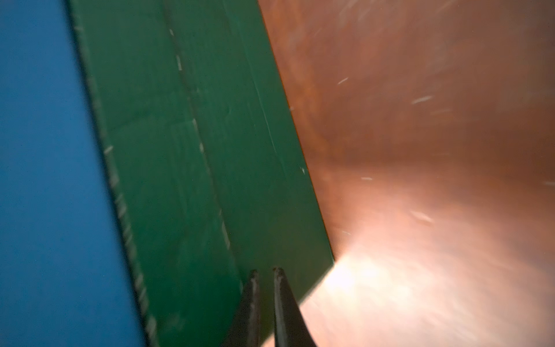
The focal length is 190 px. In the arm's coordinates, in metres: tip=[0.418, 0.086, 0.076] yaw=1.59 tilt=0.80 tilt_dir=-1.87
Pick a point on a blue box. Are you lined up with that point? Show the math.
Blue box: at (45, 150)
Where the gripper would land if lowered vertically: (334, 230)
Offset right in the image ~ -0.046 m
Offset up in the image ~ 0.062 m
Image right, in the arm's axes = (cos(yaw), sin(yaw)) = (cos(1.59), sin(1.59)) = (-0.019, 1.000)
Image up, in the arm's axes = (-sin(yaw), cos(yaw)) = (-1.000, -0.019)
Move = offset right * image right + offset up * image up = -0.046 * (-0.019, 1.000) + 0.062 * (-1.000, -0.019) = (-0.061, -0.047) m
Target = tip + move = (0.418, 0.086) + (-0.061, -0.047) = (0.357, 0.039) m
Length of the move = sqrt((-0.061)**2 + (-0.047)**2) = 0.077 m
Lined up (within 0.02 m)? 0.077 >= 0.02, so no
